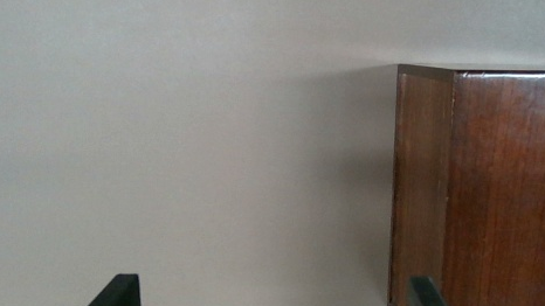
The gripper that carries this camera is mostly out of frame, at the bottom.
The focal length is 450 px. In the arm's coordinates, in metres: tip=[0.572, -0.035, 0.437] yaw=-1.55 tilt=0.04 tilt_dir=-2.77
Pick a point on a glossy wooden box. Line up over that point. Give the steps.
Glossy wooden box: pixel (533, 176)
Where the gripper would land: (289, 132)
Error right in the image ≈ 0.220 m
Error up in the image ≈ -0.015 m
Image right, in the arm's axes = (cos(yaw), sin(yaw)) = (cos(-1.55), sin(-1.55)) = (0.021, -1.000)
Image up, in the arm's axes = (-sin(yaw), cos(yaw)) = (1.000, 0.021)
Move = error right · image right + error up · image up = 0.220 · (0.021, -1.000) + (-0.015) · (1.000, 0.021) = (-0.010, -0.220) m
Target = tip + move = (0.572, -0.035) + (-0.010, -0.220) = (0.562, -0.255) m
Distance to move = √((-0.010)² + (-0.220)²) = 0.220 m
Lined up before moving (within 0.02 m)? 0.220 ≥ 0.02, so no
